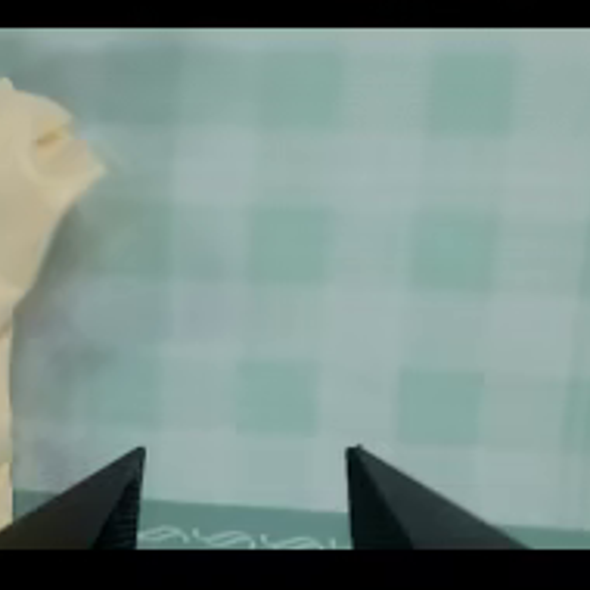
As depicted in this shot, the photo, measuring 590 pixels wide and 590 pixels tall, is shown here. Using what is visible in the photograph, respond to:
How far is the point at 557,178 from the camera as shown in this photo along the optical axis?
1.173ft

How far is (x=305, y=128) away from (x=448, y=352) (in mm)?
132

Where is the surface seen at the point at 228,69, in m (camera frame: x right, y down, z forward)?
(-0.033, -0.112, 0.358)

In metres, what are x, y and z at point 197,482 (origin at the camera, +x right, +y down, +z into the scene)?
(-0.051, 0.098, 0.366)

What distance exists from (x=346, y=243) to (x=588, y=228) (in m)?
0.12

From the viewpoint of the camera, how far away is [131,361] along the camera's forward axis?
0.36 meters

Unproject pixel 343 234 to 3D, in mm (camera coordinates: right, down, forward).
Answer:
(24, -30, 360)

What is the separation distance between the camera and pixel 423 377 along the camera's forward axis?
1.184 feet

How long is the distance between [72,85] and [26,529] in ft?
0.92

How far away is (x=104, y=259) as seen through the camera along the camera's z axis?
36.2cm

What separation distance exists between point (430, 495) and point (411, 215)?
0.22 m

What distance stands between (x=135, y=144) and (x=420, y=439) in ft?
0.68

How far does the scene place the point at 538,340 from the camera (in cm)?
36.0

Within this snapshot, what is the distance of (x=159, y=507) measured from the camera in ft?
1.20

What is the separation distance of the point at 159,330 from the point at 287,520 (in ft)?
0.39

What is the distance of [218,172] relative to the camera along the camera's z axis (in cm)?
36.0

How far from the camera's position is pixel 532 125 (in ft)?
1.17

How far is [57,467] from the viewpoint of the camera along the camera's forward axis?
0.37 metres
